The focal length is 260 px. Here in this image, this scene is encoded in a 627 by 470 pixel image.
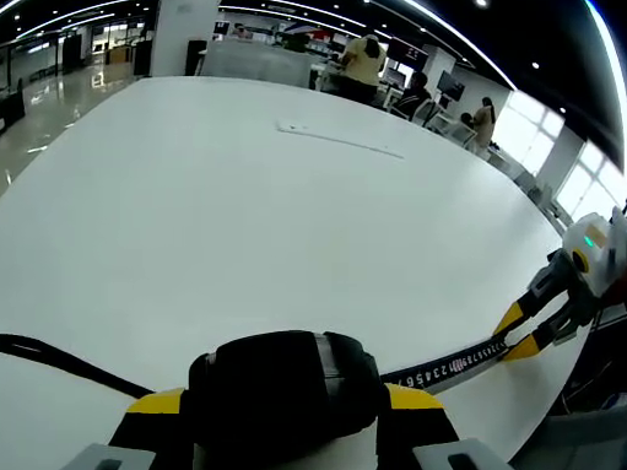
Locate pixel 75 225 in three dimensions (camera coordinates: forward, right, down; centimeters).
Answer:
(18.0, -23.7, -1.9)

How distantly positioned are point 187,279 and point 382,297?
16.3cm

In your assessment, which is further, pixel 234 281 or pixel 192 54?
pixel 192 54

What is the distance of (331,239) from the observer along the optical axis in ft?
0.833

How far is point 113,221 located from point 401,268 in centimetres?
29.1

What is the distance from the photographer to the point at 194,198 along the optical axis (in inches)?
9.78

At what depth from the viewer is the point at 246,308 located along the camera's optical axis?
17.7cm

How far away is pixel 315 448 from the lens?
118mm

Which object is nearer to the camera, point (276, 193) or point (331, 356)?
point (331, 356)

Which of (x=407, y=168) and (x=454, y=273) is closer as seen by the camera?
(x=454, y=273)

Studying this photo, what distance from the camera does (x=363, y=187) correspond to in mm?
351

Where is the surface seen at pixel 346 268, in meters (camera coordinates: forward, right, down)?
(0.231, 0.030, 0.029)

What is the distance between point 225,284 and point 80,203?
206 millimetres

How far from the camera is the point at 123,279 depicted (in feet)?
0.532

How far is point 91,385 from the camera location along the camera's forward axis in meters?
0.099

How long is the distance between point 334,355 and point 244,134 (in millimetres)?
385

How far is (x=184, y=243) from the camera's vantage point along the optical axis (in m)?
0.204

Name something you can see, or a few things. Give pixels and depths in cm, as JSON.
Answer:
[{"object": "black tape measure case", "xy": [282, 395], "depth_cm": 7.0}]
